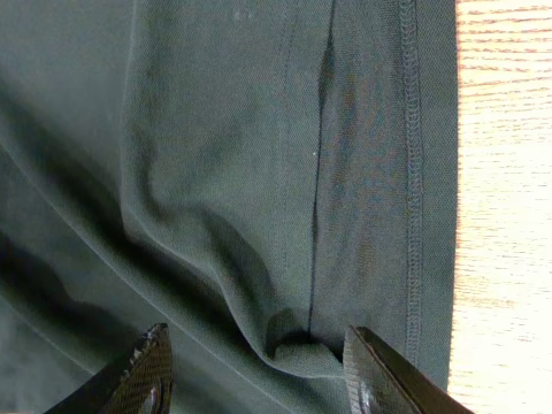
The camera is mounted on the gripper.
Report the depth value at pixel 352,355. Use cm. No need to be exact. 9
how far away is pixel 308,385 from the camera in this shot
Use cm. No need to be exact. 20
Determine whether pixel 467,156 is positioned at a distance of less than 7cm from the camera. No.
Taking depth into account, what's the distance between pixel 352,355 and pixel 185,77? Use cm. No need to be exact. 15
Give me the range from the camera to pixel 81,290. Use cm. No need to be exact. 24
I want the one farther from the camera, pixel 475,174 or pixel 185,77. pixel 185,77
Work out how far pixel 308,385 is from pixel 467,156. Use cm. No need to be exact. 14
